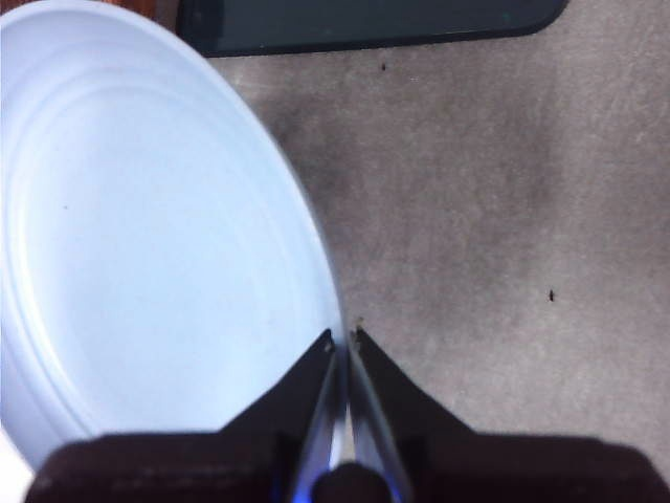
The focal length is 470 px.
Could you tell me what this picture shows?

A close-up from a gripper camera shows dark gripper fingers at the rim of a pale, round plate or shallow bowl, with a greyish-brown surface and part of a dark object beyond.

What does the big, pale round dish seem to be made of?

Probably plastic or glazed ceramic

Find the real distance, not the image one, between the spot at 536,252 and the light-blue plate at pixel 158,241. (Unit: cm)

My estimate is 18.8 cm.

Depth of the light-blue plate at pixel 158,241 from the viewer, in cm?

The depth is 17.8 cm.

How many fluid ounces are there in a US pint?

16 US fluid ounces

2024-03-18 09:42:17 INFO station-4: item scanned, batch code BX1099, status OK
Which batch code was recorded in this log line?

BX1099

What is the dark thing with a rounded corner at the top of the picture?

It's a flat, dark object with a smooth edge, but too little of it shows to say what it is.

